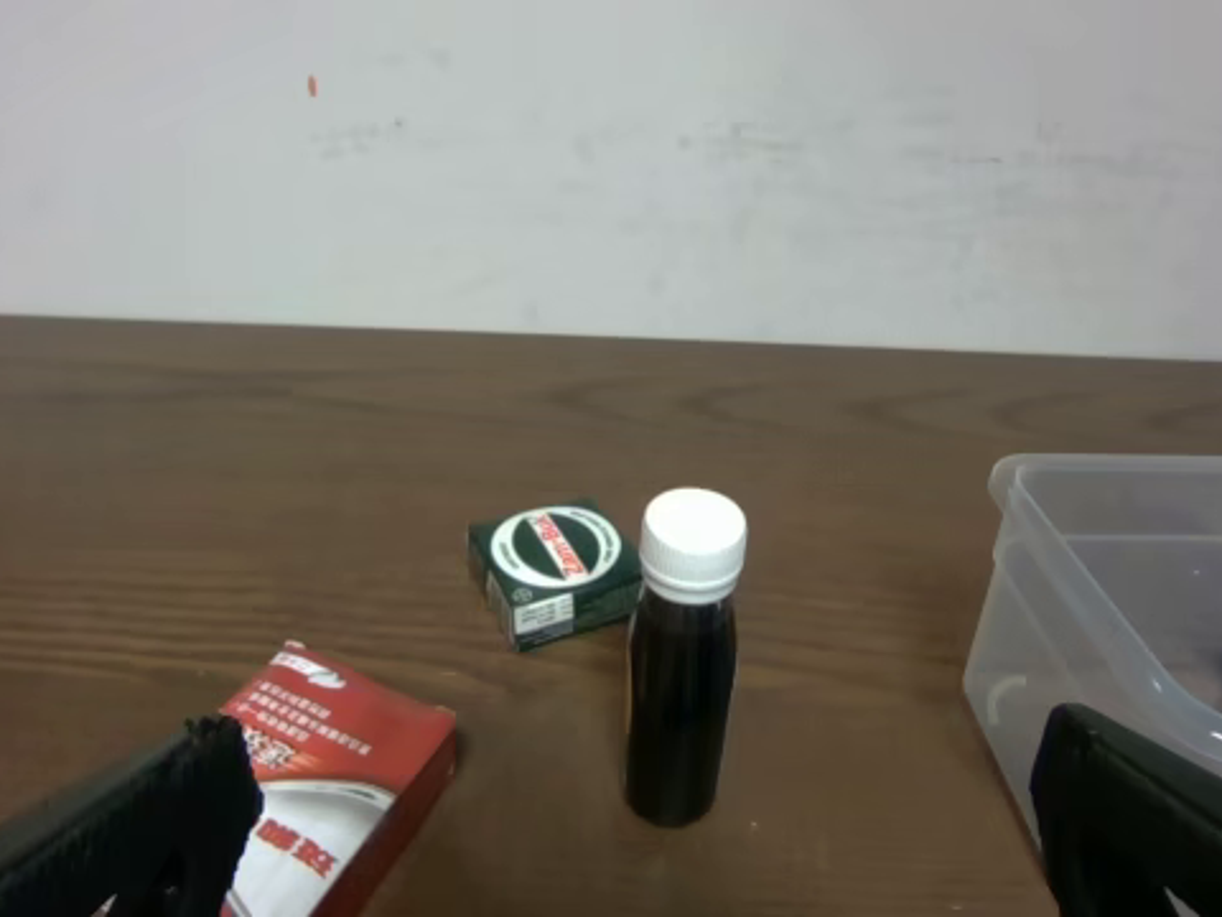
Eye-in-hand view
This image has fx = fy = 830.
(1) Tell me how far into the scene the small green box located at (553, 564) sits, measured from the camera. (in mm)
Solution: 348
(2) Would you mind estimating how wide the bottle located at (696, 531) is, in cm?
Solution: 3.1
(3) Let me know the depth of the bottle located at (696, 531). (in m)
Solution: 0.229
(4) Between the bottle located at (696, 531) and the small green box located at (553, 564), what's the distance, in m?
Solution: 0.131
